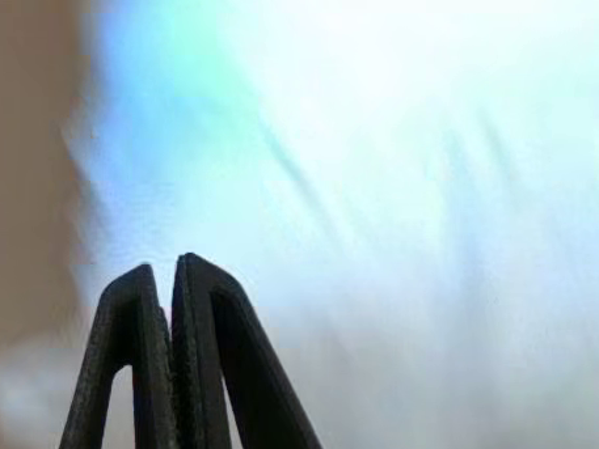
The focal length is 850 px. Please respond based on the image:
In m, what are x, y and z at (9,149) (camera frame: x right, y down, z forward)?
(-0.509, -0.138, 1.471)

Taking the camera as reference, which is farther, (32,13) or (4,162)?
(32,13)

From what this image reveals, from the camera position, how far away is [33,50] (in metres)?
1.68

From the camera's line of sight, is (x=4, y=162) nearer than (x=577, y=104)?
No

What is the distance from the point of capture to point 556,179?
63.5 centimetres

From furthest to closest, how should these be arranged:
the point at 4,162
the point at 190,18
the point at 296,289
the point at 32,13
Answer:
the point at 32,13 → the point at 4,162 → the point at 190,18 → the point at 296,289

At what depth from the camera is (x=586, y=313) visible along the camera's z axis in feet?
2.05

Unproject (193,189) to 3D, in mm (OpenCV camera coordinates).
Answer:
(-76, -25, 611)

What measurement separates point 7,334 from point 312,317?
744 mm

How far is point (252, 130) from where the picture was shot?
62.8 cm

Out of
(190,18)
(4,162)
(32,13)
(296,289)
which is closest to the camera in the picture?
(296,289)

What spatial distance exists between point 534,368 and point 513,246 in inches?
3.31

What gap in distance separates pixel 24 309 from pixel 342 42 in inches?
29.30

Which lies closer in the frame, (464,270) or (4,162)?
(464,270)

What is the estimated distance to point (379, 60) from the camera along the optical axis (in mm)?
672

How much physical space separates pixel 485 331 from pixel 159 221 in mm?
232

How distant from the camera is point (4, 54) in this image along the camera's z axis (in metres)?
1.66

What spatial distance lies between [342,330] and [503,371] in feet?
0.37

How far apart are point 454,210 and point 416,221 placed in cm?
2.7

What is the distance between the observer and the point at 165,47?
2.356ft

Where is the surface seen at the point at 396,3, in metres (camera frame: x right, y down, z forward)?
(0.068, -0.168, 0.715)

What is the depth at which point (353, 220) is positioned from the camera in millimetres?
604

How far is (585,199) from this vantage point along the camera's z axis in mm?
633
